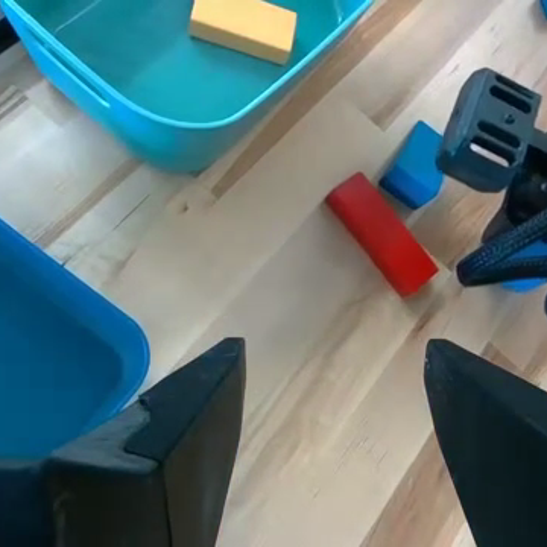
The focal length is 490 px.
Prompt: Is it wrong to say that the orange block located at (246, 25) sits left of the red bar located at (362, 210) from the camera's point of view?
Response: no

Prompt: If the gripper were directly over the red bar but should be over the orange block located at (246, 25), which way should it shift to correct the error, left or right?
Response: left

